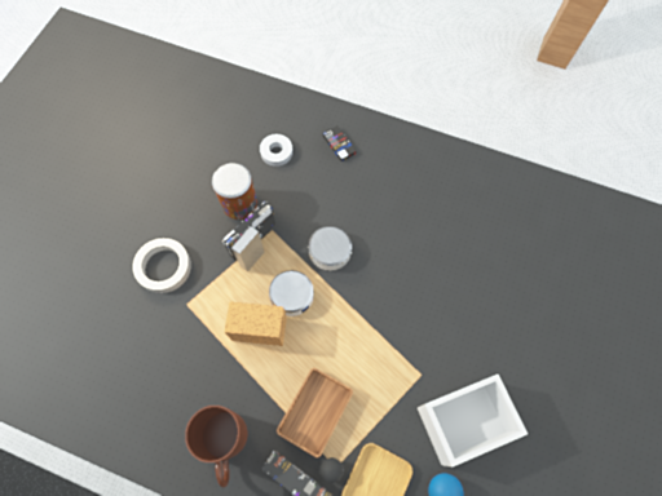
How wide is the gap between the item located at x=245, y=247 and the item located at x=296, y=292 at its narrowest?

roughly 6 cm

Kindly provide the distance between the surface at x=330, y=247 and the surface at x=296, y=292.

roughly 11 cm

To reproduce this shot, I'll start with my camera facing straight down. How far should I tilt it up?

roughly 21 deg

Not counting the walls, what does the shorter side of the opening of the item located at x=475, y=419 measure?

roughly 9 cm

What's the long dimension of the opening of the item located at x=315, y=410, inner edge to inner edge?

roughly 12 cm

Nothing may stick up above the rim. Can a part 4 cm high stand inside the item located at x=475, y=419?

yes

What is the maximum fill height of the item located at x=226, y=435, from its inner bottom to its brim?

roughly 10 cm

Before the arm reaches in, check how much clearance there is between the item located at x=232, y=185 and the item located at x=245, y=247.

roughly 7 cm

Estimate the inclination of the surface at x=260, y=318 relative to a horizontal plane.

roughly 0 deg

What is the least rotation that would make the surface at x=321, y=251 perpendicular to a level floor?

roughly 89 deg

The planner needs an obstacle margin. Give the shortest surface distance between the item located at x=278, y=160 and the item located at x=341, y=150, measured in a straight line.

roughly 8 cm

